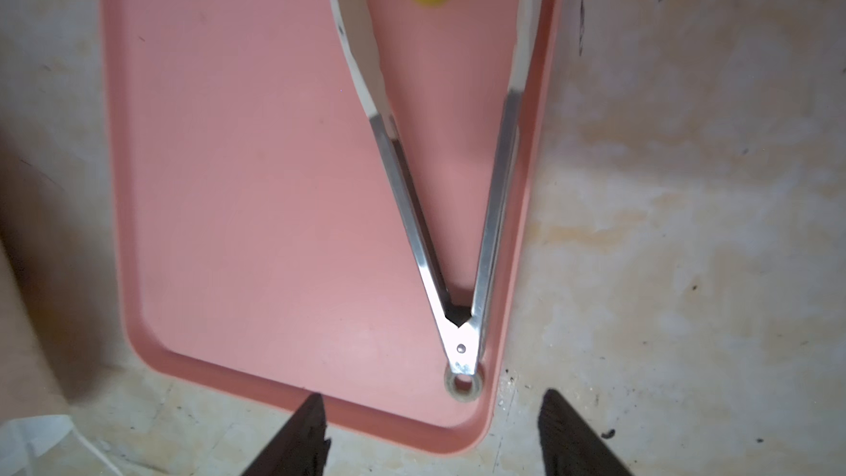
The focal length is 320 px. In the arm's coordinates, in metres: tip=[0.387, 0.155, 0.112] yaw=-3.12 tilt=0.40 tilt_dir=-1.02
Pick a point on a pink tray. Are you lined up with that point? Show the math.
Pink tray: at (273, 298)
Going straight down, the gripper lands at: (460, 303)
Offset right in the image: about -0.126 m
Offset up in the image: about -0.006 m
Image right, in the arm's axes = (cos(yaw), sin(yaw)) = (cos(-3.12), sin(-3.12)) = (-1.000, -0.022)
Image up, in the arm's axes = (-sin(yaw), cos(yaw)) = (0.022, -1.000)
Move = offset right * image right + offset up * image up = -0.126 * (-1.000, -0.022) + (-0.006) * (0.022, -1.000) = (0.126, 0.009) m
Target = tip + move = (0.387, 0.155) + (0.126, 0.009) = (0.513, 0.164) m
Length of the move = sqrt(0.126^2 + 0.009^2) = 0.126 m
Lined up (within 0.02 m)? 0.126 >= 0.02, so no
